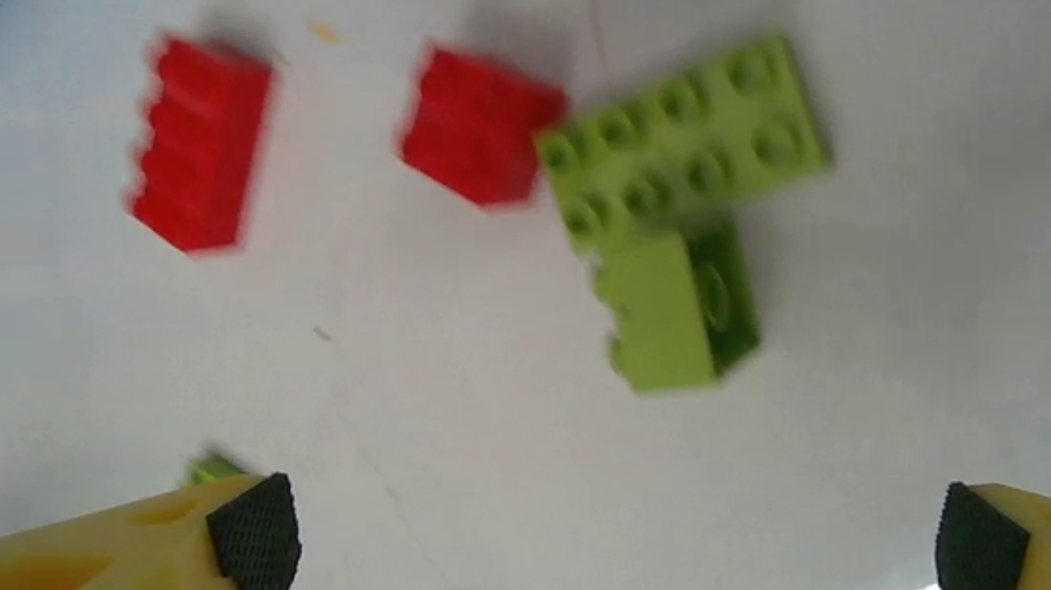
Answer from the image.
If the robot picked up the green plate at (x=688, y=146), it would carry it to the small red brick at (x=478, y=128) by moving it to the left in the frame.
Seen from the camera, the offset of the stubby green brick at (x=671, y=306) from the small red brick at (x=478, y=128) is 43 millimetres to the right, 40 millimetres down and 30 millimetres back.
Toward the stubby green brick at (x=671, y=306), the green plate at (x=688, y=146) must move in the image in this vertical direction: down.
